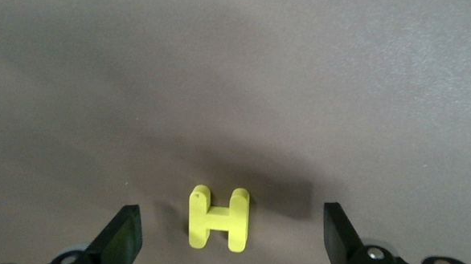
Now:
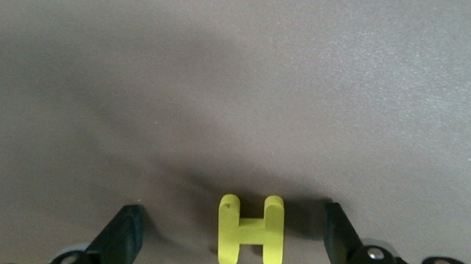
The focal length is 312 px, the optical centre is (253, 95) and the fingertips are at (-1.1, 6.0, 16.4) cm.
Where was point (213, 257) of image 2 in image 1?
[185, 237]
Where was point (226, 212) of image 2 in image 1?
[195, 201]
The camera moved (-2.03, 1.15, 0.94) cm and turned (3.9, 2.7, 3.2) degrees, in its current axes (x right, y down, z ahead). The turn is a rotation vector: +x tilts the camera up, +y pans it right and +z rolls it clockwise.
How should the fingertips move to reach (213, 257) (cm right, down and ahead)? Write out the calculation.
Same point in image 1: (185, 237)
Lens distortion: small
Corrected for the turn = (185, 237) rotated by (-3.9, -2.7, -3.2) degrees = (176, 269)
Disparity in x = 176 - 213 = -37 px
Pixels from centre = 176 - 253 = -77 px
Depth = (focal length * move right - pixels from centre * move ahead) / disparity = (312 * (-2.03) - (-77) * 0.94) / (-37) = (-633.36 - (-72.38)) / (-37) = -560.98 / (-37) = 15.2 cm
Right of the camera = (x - centre x) * depth / focal length = (213 - 253) * 15.2 / 312 = -1.9 cm
Down from the camera = (y - centre y) * depth / focal length = (257 - 95) * 15.2 / 312 = 7.9 cm
From the fingertips = (right, down, depth) - fingertips = (-1.9, 7.9, 15.2) - (-1.1, 6.0, 16.4) = (-0.8, 1.9, -1.2) cm
Between the fingers? no
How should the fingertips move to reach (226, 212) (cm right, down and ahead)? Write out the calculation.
Same point in image 1: (195, 201)
Lens distortion: small
Corrected for the turn = (195, 201) rotated by (-3.9, -2.7, -3.2) degrees = (185, 230)
Disparity in x = 185 - 226 = -41 px
Pixels from centre = 185 - 253 = -68 px
Depth = (focal length * move right - pixels from centre * move ahead) / disparity = (312 * (-2.03) - (-68) * 0.94) / (-41) = (-633.36 - (-63.92)) / (-41) = -569.44 / (-41) = 13.9 cm
Right of the camera = (x - centre x) * depth / focal length = (226 - 253) * 13.9 / 312 = -1.2 cm
Down from the camera = (y - centre y) * depth / focal length = (212 - 95) * 13.9 / 312 = 5.2 cm
From the fingertips = (right, down, depth) - fingertips = (-1.2, 5.2, 13.9) - (-1.1, 6.0, 16.4) = (-0.1, -0.8, -2.5) cm
Between the fingers? yes
